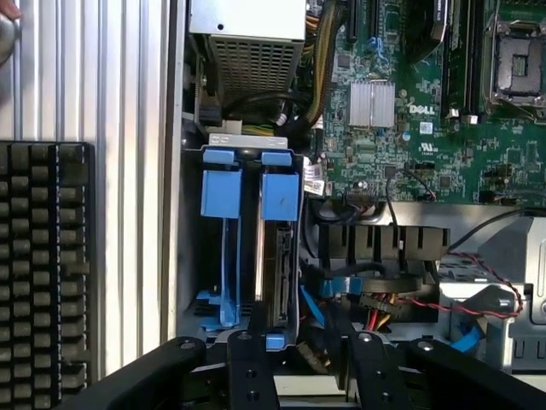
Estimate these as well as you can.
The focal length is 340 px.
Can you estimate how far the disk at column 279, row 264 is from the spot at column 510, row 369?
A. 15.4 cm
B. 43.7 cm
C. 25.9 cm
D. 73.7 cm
A.
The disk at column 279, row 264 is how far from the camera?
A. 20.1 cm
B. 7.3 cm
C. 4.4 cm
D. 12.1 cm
A.
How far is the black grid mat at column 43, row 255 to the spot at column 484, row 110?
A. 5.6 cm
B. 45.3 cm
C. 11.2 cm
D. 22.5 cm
B.
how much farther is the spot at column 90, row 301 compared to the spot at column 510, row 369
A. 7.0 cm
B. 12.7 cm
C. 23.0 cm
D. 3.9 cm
B.
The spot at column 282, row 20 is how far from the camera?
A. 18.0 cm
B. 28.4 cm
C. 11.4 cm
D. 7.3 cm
A.
